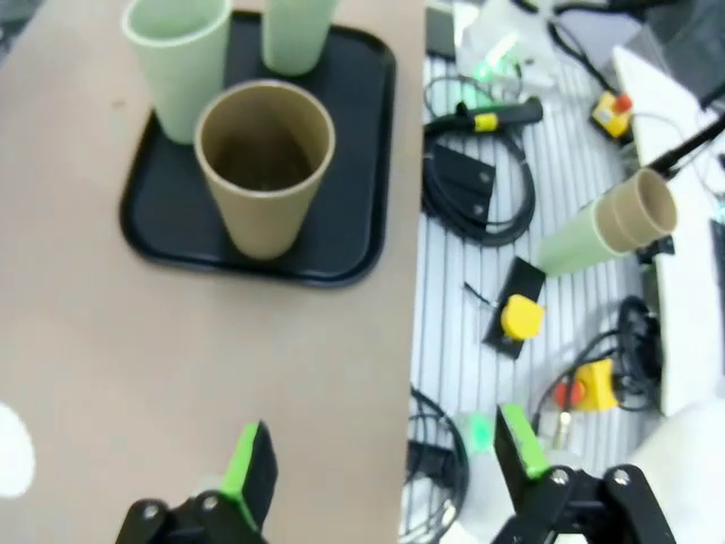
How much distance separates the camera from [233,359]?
1.166ft

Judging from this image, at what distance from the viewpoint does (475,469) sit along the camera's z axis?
18.59 inches

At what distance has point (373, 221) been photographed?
1.362 feet

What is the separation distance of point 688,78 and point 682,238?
2.755m

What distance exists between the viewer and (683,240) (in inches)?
25.94

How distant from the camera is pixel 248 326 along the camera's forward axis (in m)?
0.366

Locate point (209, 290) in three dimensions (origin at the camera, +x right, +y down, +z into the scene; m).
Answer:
(-0.141, 0.010, 0.365)

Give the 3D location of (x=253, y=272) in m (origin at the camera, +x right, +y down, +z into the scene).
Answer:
(-0.100, -0.006, 0.373)

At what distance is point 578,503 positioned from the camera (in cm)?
8.1

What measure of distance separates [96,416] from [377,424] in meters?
0.265

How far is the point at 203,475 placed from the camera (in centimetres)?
32.2

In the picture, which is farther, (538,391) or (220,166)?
(538,391)

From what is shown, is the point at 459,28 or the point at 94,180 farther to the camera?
the point at 459,28

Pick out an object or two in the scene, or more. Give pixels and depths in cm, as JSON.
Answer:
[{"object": "tan cup", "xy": [263, 169], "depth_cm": 34.7}]

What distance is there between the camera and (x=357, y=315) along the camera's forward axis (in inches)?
15.38

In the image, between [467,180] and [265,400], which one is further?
[467,180]

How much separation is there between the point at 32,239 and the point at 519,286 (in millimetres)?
640

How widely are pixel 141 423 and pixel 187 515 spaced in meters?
0.290
